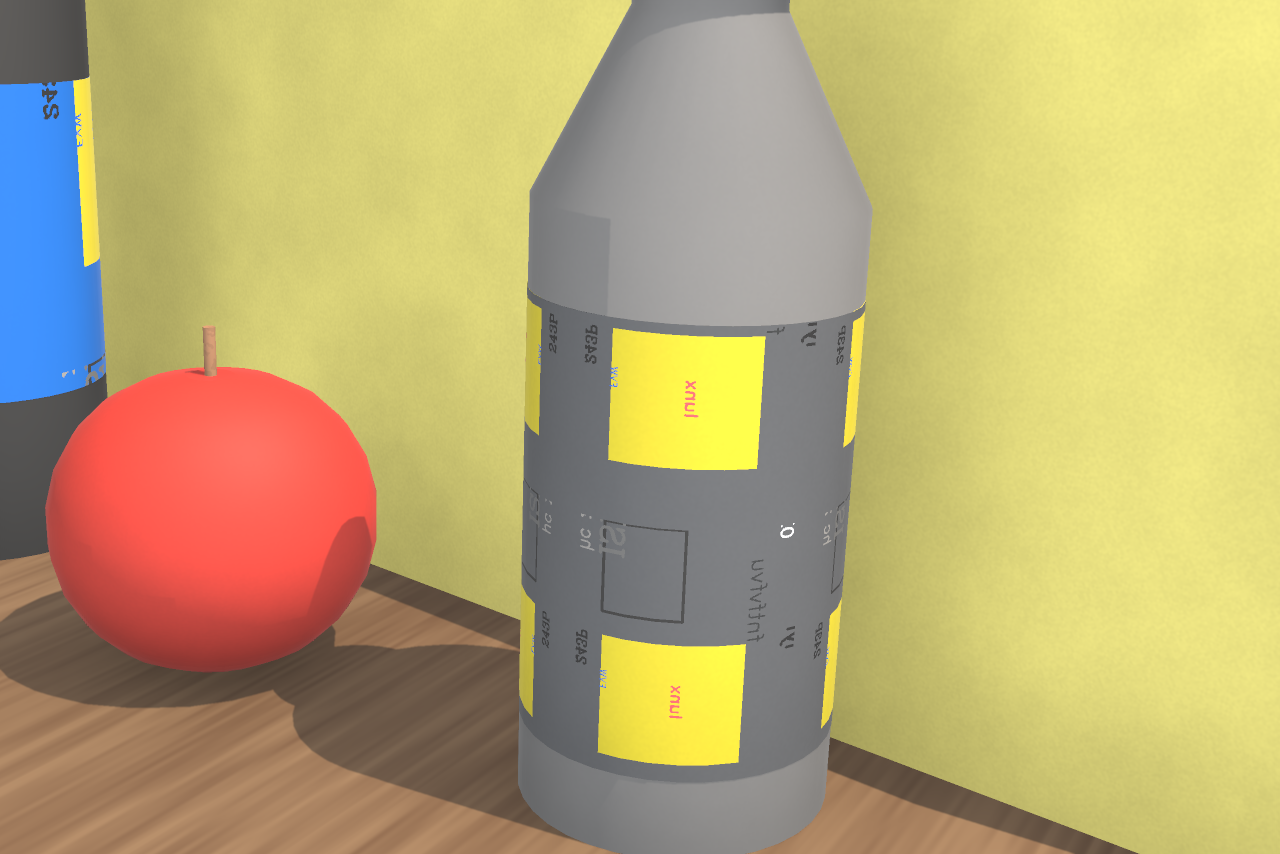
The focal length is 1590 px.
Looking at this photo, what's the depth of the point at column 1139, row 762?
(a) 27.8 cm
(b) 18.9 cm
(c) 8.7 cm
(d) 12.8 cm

(a) 27.8 cm

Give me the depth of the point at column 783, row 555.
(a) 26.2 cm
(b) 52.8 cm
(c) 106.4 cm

(a) 26.2 cm

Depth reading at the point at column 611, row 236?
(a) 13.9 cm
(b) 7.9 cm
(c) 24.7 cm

(c) 24.7 cm

